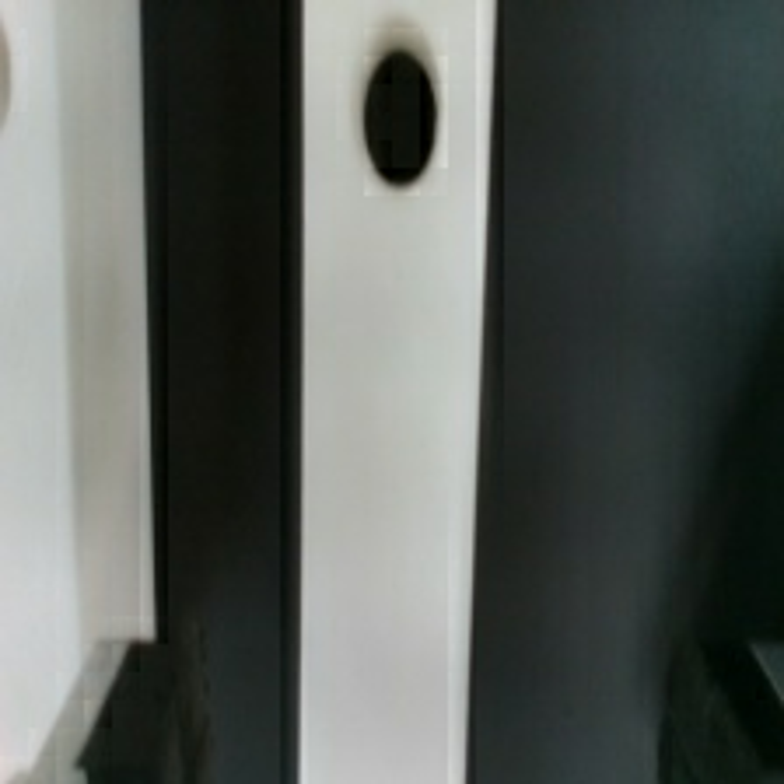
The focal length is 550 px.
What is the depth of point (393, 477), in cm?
9.8
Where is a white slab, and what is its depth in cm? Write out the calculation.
Location: (393, 278)
Endpoints: (306, 391), (478, 392)
Size in the image = sqrt((478 - 306)^2 + (392 - 391)^2) = 172 px
Actual size: about 3.0 cm
Distance from the camera = focal length * actual size / size in the image = 550 * 3.0 / 172 = 9.6 cm
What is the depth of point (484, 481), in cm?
12.5
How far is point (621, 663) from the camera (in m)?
0.129
